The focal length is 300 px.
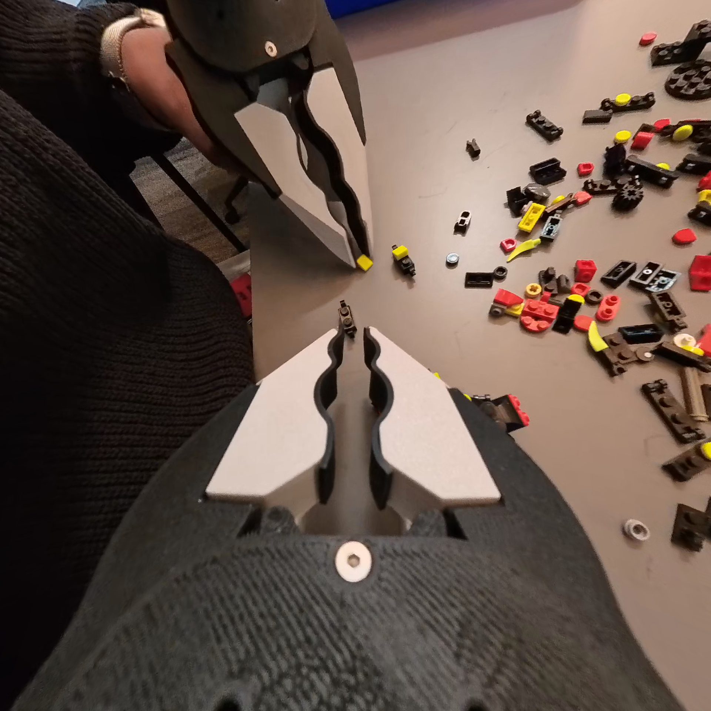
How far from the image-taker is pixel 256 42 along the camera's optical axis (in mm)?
144

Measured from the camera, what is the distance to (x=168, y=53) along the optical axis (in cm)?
13.4

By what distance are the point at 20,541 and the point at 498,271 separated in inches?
10.16

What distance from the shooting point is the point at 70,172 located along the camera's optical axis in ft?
0.468

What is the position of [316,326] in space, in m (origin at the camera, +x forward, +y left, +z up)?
(0.202, 0.027, 0.020)

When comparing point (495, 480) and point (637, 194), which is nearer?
point (495, 480)

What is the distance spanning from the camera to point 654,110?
0.647ft

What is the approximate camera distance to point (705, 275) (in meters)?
0.150

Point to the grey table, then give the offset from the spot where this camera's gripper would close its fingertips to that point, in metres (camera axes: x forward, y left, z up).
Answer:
[442, 115], offset (0.089, -0.071, 0.180)

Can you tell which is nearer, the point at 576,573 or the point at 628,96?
the point at 576,573

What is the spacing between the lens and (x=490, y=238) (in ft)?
0.636

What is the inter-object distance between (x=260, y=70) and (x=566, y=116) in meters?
0.209

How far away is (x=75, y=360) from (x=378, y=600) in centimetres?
17.1

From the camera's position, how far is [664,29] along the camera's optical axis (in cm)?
21.8

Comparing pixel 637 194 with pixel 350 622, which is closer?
pixel 350 622

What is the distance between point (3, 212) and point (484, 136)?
0.281m

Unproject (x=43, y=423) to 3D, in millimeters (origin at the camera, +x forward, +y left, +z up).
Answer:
(126, 132, -29)

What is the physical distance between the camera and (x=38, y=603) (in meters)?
0.117
